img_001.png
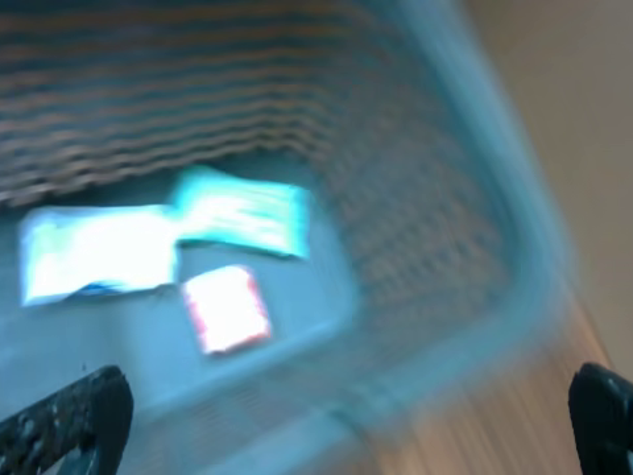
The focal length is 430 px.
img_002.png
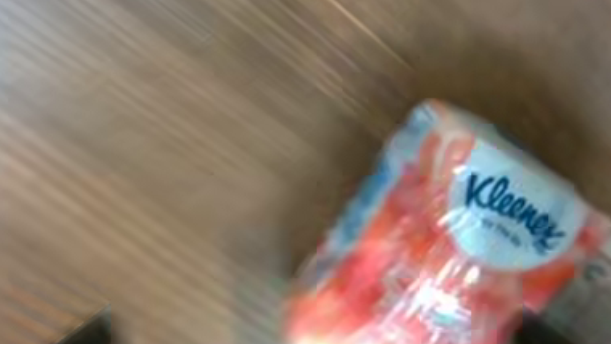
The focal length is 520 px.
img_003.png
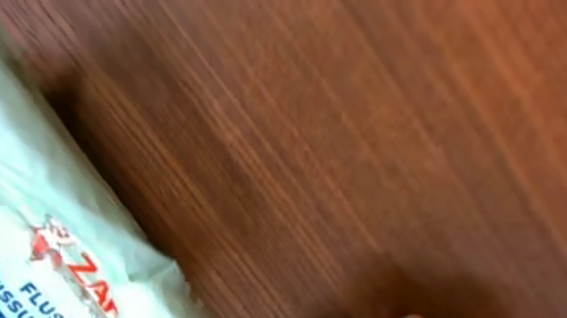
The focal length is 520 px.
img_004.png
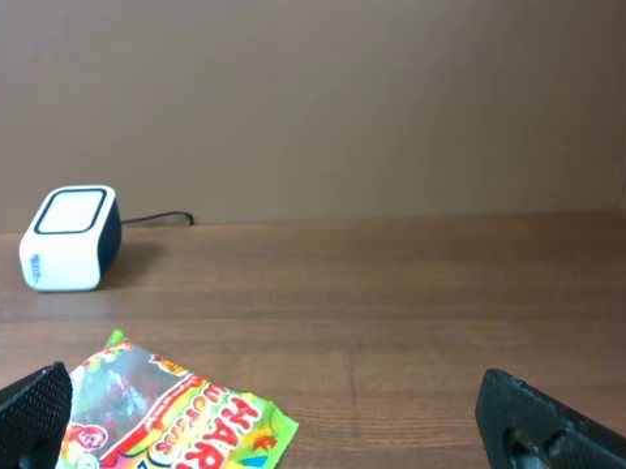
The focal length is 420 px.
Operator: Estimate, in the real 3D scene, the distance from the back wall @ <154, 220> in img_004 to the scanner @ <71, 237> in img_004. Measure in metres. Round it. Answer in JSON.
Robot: {"answer_m": 0.18}
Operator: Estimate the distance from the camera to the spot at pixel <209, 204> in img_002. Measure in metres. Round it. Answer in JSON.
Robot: {"answer_m": 0.14}
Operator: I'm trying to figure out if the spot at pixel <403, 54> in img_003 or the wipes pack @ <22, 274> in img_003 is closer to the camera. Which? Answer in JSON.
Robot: {"answer": "wipes pack @ <22, 274> in img_003"}
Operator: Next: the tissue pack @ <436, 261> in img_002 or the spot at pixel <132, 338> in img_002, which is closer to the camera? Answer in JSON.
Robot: {"answer": "tissue pack @ <436, 261> in img_002"}
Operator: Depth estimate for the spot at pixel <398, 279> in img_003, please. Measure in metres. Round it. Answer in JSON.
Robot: {"answer_m": 0.16}
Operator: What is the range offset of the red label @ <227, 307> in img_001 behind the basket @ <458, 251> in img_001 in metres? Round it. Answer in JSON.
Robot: {"answer_m": 0.09}
